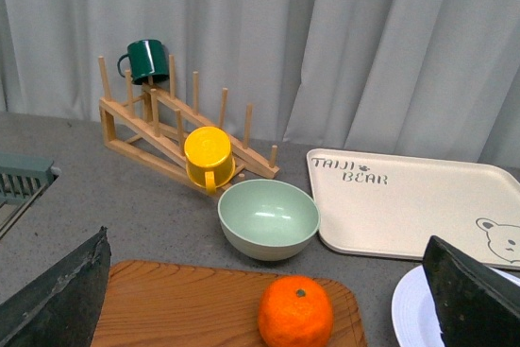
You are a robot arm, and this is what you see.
Test item: indicate whether the plate located at 412,306 is located left or right of the gripper.
Answer:
Right, as far as I can tell.
how do i move the hand so it points straight at the wooden board located at 177,333, left/right and up/down
Give it in millimeters.
Answer:
63mm left and 269mm down, then it's aligned.
Per the end effector's camera, does it need to go up or down to point at the plate located at 412,306?
Answer:
Shift down, then it points at the plate located at 412,306.
